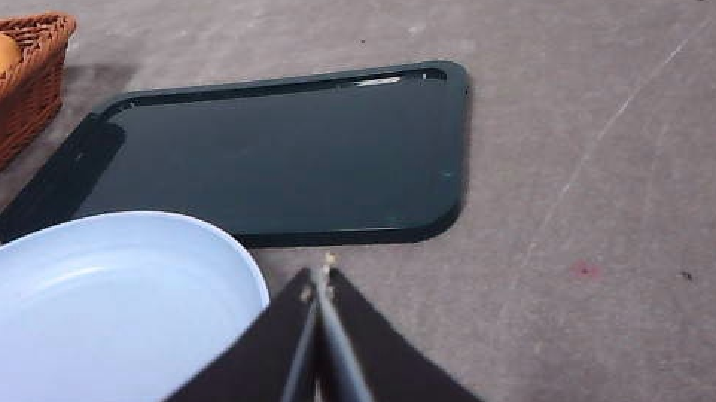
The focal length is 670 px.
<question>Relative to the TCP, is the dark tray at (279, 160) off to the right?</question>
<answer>No.</answer>
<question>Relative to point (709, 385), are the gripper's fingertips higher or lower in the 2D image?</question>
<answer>Higher.</answer>
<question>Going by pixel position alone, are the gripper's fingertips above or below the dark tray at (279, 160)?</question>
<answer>Below.</answer>
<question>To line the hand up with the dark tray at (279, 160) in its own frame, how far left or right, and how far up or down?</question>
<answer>0.9 inches to the left, 2.8 inches down.</answer>
